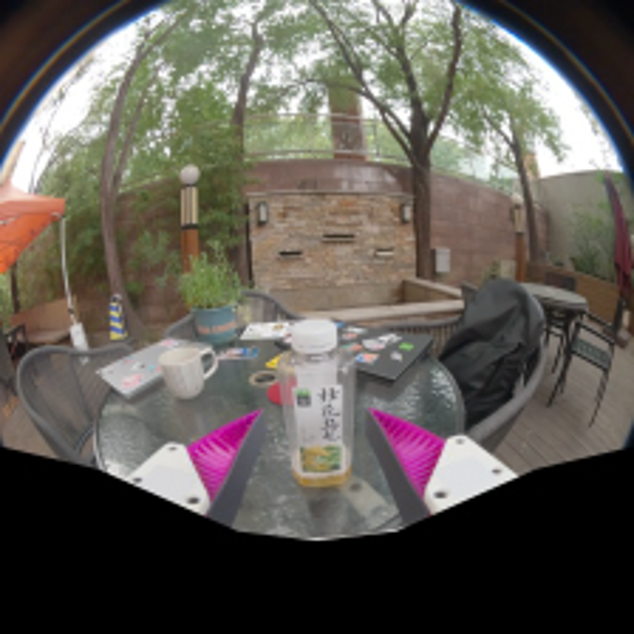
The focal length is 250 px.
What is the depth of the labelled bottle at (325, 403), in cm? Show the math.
True size ≈ 6.1 cm
Endpoints: (284, 403), (352, 403)
Apparent size = 352 - 284 = 68 px
Depth = focal length * true size / apparent size = 250 * 6.1 / 68 = 22.4 cm
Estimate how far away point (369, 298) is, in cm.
386.8
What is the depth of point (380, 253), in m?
3.710
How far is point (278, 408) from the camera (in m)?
0.401
